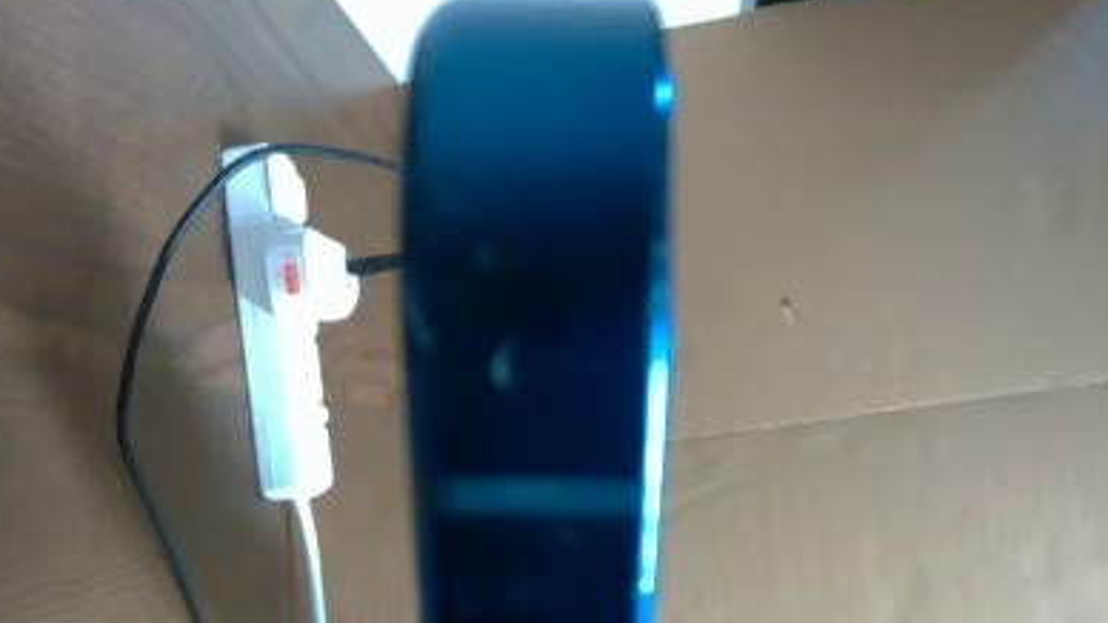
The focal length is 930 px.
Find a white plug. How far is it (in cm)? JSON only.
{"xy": [295, 284], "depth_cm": 51.1}
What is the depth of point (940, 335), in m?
0.875
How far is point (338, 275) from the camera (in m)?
0.538
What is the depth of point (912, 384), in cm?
88.1
